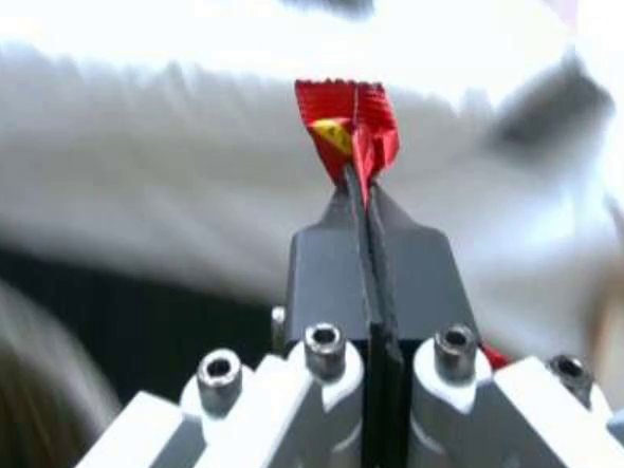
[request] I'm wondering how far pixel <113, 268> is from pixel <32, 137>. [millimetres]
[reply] roughly 120 mm
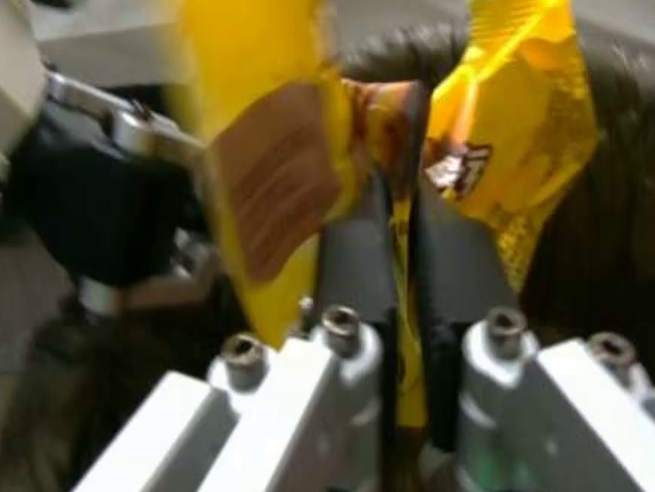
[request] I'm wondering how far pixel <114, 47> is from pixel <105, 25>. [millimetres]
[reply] roughly 20 mm
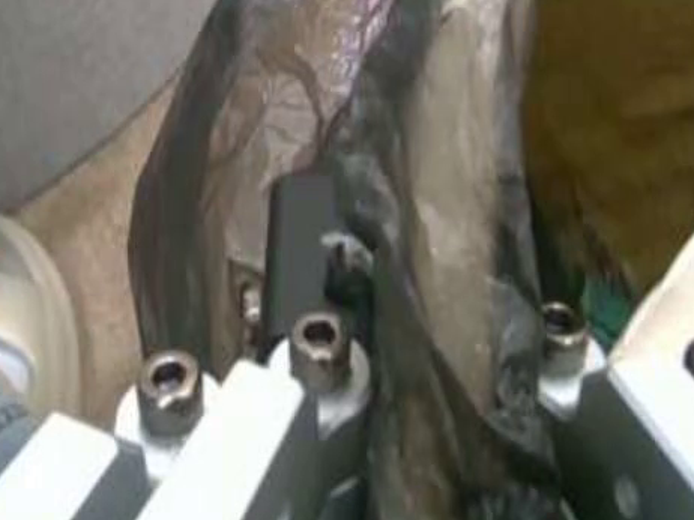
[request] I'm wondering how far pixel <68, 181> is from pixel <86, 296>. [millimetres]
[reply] roughly 73 mm
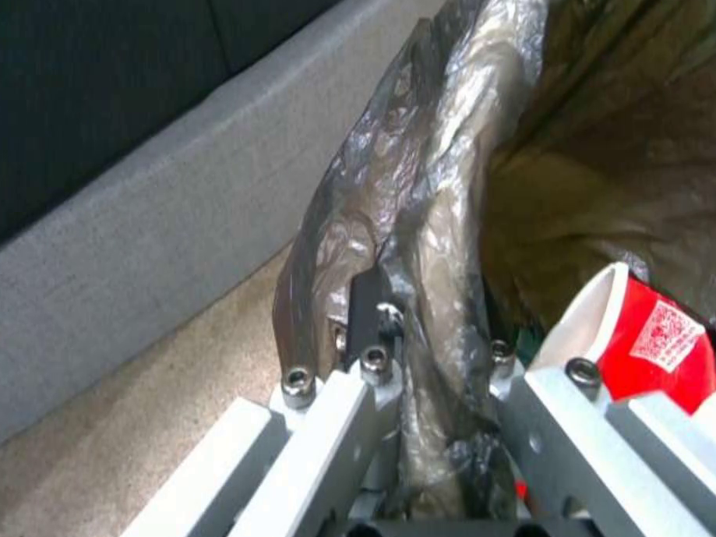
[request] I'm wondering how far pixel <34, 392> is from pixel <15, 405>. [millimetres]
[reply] roughly 19 mm
